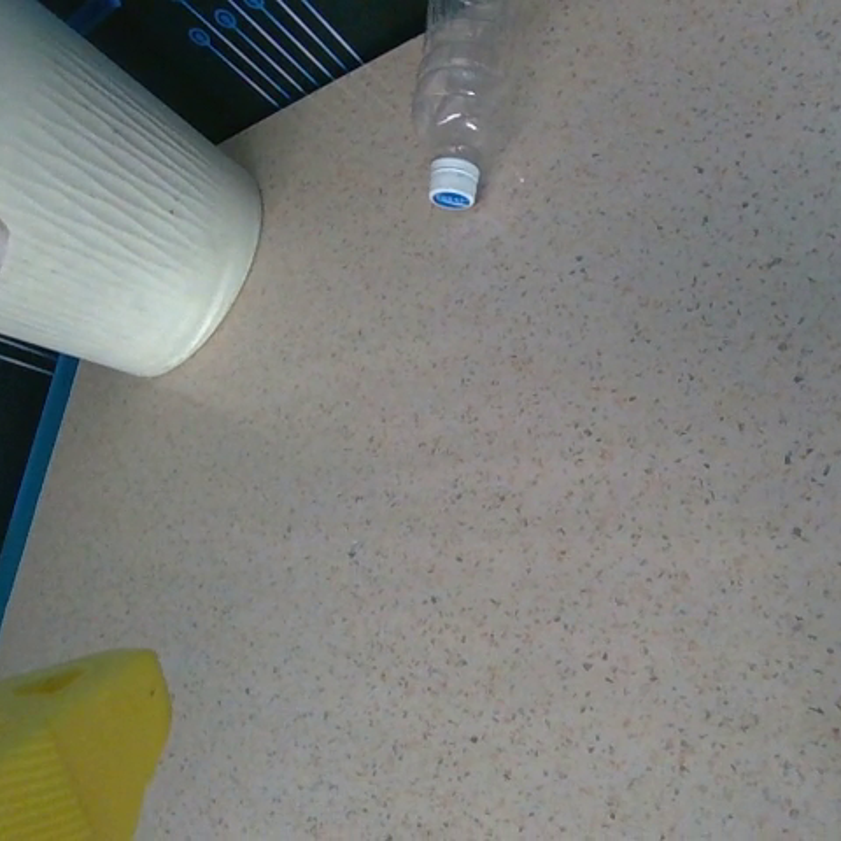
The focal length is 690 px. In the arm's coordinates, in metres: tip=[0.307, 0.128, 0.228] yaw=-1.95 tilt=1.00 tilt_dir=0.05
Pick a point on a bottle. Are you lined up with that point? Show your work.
Bottle: at (461, 77)
Going straight down, the gripper lands at: (813, 709)
Gap right in the image ≈ -0.125 m
Gap up in the image ≈ 0.360 m
Image right, in the arm's axes = (cos(yaw), sin(yaw)) = (cos(-1.95), sin(-1.95)) = (-0.370, -0.929)
Image up, in the arm's axes = (-sin(yaw), cos(yaw)) = (0.929, -0.370)
Move = gap right × image right + gap up × image up = -0.125 × (-0.370, -0.929) + 0.360 × (0.929, -0.370) = (0.381, -0.017) m
Target = tip + move = (0.307, 0.128) + (0.381, -0.017) = (0.688, 0.111) m
Distance to move = √(0.381² + (-0.017)²) = 0.381 m
Lined up (within 0.02 m)? 0.381 ≥ 0.02, so no
